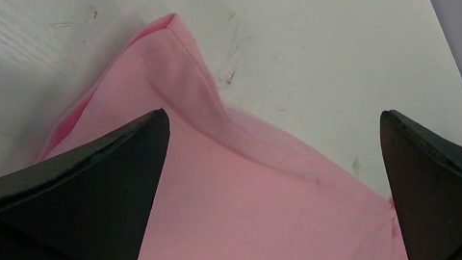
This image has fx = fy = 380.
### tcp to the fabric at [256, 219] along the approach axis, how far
0.014 metres

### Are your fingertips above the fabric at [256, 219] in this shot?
Yes

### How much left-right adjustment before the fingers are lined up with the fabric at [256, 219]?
Left: 0.019 metres

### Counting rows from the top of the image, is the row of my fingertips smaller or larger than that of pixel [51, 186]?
Smaller

